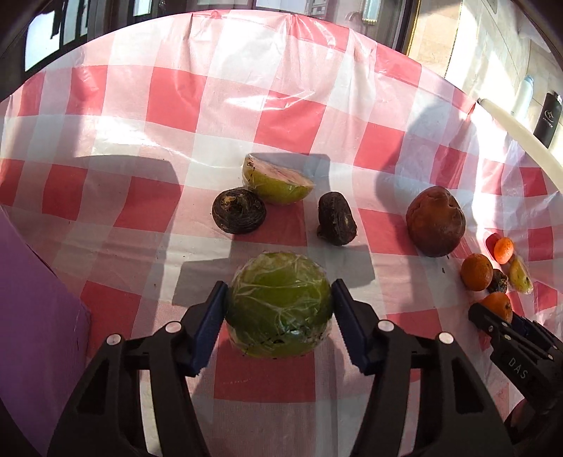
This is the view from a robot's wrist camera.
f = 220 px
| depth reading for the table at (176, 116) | 15.8 cm |
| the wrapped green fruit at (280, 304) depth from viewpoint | 9.0 cm |
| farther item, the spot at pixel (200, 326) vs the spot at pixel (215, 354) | the spot at pixel (215, 354) |
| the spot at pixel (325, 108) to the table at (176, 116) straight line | 13.6 cm |
